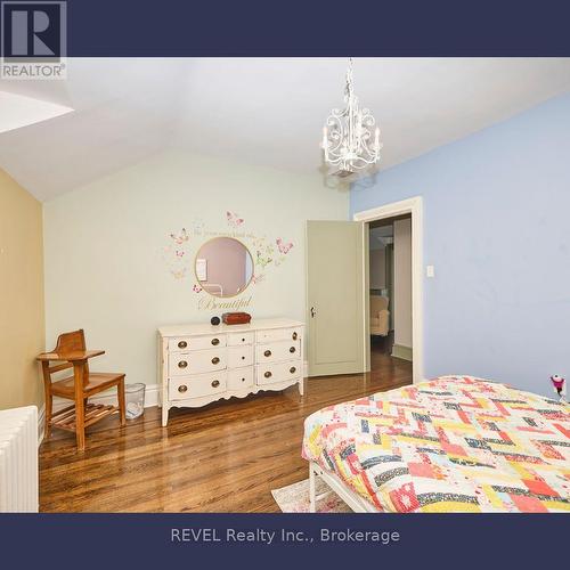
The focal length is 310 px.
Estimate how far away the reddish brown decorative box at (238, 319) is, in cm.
332.9
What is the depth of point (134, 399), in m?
2.885
